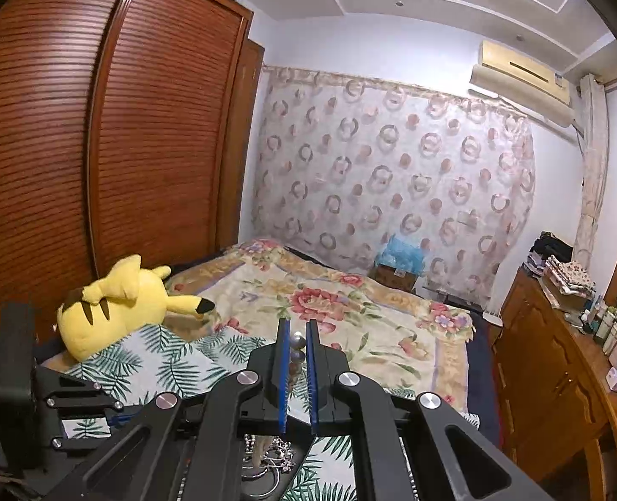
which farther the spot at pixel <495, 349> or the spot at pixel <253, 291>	The spot at pixel <495, 349>
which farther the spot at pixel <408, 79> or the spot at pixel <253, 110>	The spot at pixel <253, 110>
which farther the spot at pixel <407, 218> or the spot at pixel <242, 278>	The spot at pixel <407, 218>
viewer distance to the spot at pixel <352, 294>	129 cm
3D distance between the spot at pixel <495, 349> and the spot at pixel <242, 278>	194 cm
